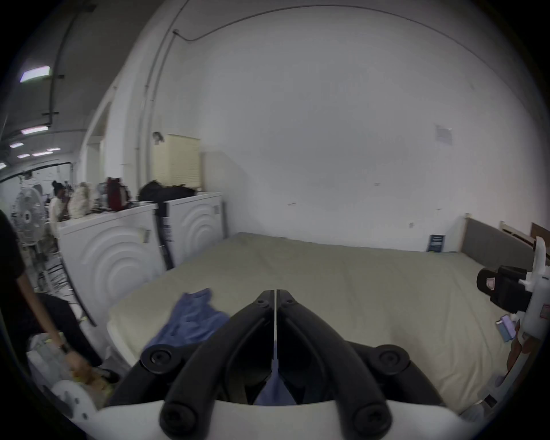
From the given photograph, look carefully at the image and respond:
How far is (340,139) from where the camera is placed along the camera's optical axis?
1.06m

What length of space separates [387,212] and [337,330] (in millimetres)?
995

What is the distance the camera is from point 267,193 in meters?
1.35

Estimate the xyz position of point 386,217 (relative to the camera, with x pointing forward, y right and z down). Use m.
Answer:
(1.050, 0.847, -0.026)

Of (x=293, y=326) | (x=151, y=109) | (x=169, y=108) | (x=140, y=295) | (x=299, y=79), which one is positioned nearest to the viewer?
(x=293, y=326)

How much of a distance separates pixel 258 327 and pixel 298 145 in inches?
50.75

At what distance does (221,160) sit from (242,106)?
1.834 feet

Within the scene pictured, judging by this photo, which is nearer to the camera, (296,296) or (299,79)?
(296,296)

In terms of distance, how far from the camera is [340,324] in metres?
0.44

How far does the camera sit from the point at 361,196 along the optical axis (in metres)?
1.09

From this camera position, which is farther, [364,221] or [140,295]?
[364,221]

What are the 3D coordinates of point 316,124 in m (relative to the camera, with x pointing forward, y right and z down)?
(1.091, 0.315, -0.739)

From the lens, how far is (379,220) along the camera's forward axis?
1.07 metres

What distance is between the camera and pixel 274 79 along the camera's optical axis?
1084 mm

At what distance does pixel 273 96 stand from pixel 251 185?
82.3 centimetres

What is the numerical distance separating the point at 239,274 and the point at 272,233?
69.5cm

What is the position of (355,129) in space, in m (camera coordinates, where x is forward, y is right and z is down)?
(1.000, 0.596, -0.680)

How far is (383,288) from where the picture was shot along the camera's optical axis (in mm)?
586

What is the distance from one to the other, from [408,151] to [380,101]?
1.461ft

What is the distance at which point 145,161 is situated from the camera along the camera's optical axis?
4.202 feet

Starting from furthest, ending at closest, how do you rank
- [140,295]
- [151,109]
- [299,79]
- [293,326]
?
[151,109] → [299,79] → [140,295] → [293,326]

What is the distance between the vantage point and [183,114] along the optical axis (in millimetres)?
1451

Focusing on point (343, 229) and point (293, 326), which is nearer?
point (293, 326)
